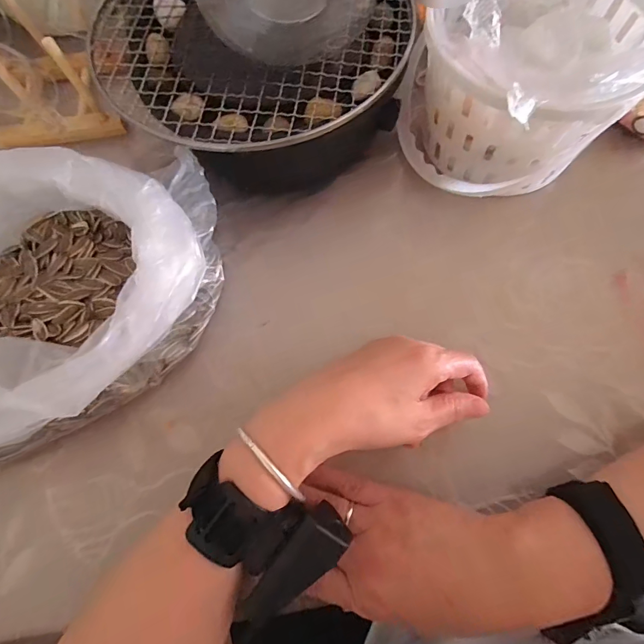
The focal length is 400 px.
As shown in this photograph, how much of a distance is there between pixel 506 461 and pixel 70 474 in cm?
32.4

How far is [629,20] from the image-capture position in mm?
304

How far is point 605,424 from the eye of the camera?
11.74 inches

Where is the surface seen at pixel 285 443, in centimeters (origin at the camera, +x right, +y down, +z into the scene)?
(-2.0, 6.7, 22.8)

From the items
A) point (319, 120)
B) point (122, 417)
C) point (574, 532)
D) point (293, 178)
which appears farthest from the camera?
point (293, 178)

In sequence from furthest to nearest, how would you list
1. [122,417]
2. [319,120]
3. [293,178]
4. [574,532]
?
[293,178]
[122,417]
[319,120]
[574,532]

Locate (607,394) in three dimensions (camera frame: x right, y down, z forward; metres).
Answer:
(0.223, 0.055, 0.305)

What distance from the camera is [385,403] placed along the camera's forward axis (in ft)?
0.777

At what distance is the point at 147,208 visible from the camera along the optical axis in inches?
10.62

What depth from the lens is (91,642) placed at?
0.255 m

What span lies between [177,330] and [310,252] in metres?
0.140

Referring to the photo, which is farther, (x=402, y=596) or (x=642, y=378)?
(x=642, y=378)

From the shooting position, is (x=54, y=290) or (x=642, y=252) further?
(x=642, y=252)

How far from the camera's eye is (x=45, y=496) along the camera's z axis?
312mm

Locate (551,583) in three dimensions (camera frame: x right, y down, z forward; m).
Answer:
(0.124, 0.139, 0.218)

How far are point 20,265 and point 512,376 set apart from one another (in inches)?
16.16

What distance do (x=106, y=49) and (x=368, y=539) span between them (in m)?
0.433

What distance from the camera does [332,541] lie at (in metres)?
0.237

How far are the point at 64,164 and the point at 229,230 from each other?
0.134 m

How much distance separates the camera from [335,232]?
0.384 metres

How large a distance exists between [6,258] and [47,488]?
189 millimetres

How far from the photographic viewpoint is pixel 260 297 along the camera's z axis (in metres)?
0.352
